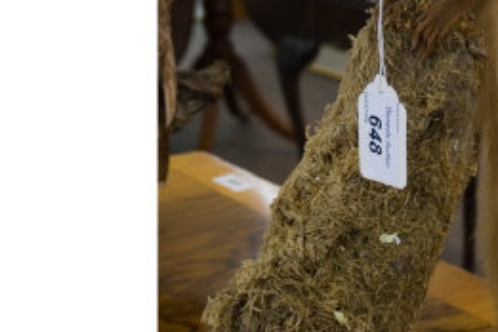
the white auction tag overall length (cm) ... 4.7
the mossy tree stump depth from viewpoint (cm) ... 87.6
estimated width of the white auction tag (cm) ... 2.1
